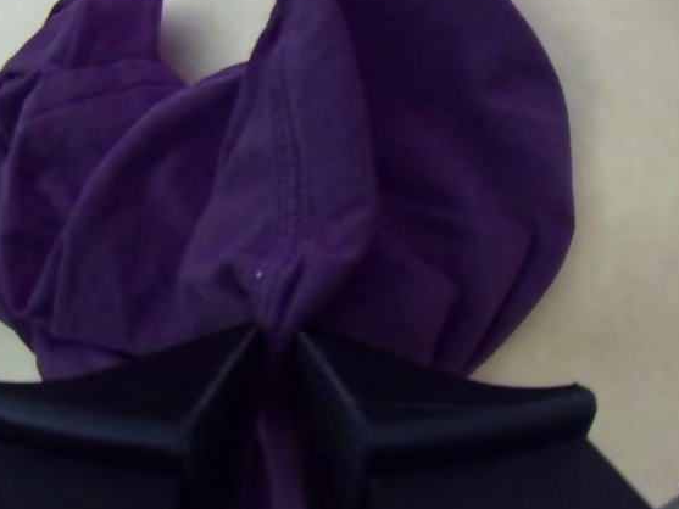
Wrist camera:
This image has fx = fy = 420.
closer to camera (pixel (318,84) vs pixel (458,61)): pixel (318,84)
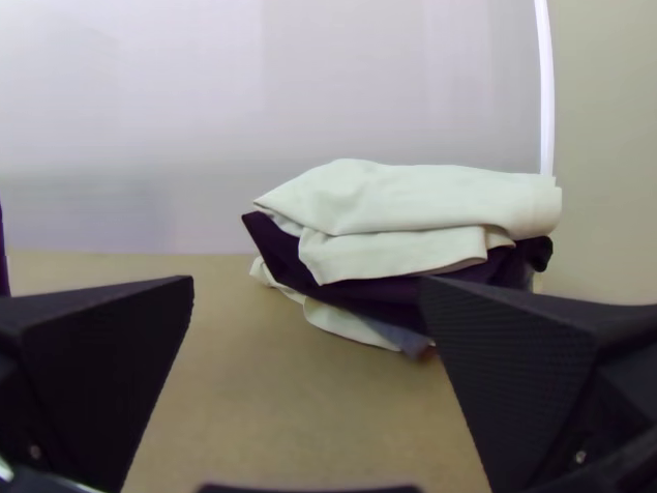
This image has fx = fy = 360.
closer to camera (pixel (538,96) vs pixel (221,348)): pixel (221,348)
